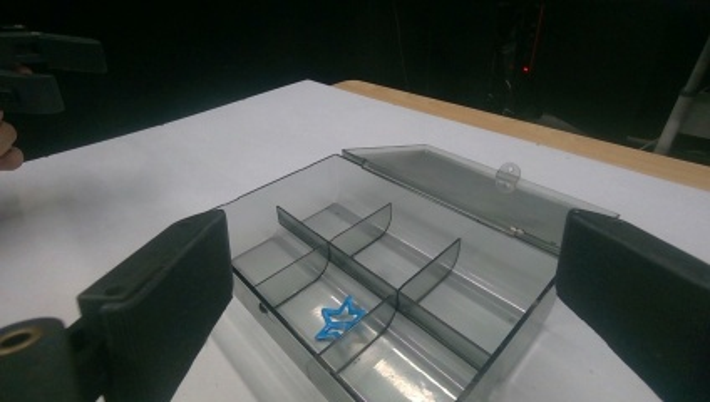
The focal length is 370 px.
Prompt: Need depth of the box near (277, 190) from the camera.
Response: ~26.5 cm

Prompt: How far does the blue star near (339, 319) lie from the point of view of this shot?
Response: ~21.2 cm

Prompt: Range to the spot at pixel (617, 30)?
Response: ~155.9 cm

Prompt: please estimate depth for the spot at pixel (148, 153)
Response: ~42.1 cm

Prompt: How far is the spot at pixel (617, 30) located from the blue star near (339, 319)?
Response: ~193.9 cm

Prompt: Does the spot at pixel (185, 310) appear closer to the camera than the spot at pixel (402, 39) in this picture?
Response: yes

Prompt: how far between the box near (277, 190) and the spot at pixel (176, 129)
Response: ~29.0 cm

Prompt: Could you estimate how far the spot at pixel (402, 171) is from the camera?
Response: ~28.5 cm

